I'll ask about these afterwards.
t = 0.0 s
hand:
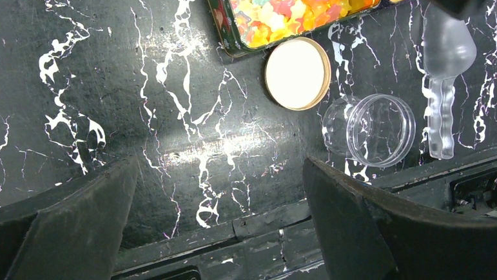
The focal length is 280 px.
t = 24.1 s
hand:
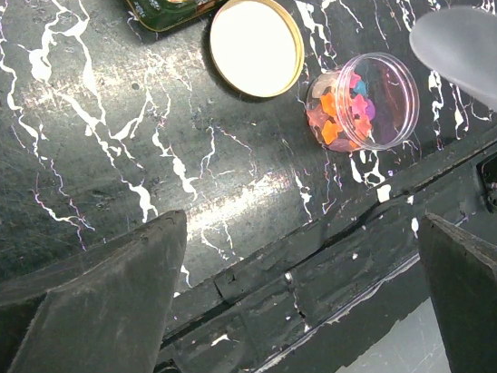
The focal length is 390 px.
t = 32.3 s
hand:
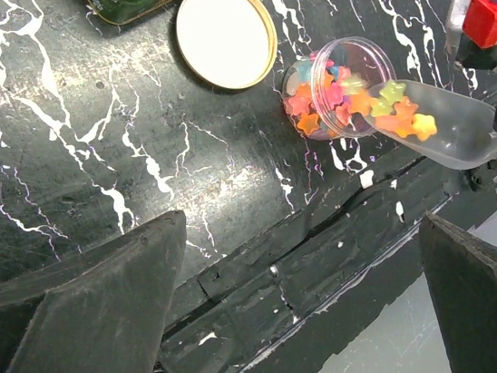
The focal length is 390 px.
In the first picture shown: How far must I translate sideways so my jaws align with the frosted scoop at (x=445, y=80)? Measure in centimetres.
33.1 centimetres to the right, roughly.
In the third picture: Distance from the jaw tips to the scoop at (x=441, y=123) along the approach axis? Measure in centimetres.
About 15.4 centimetres along the axis.
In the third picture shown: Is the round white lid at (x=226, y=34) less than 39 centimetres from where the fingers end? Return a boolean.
True
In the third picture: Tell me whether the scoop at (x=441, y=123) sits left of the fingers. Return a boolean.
False
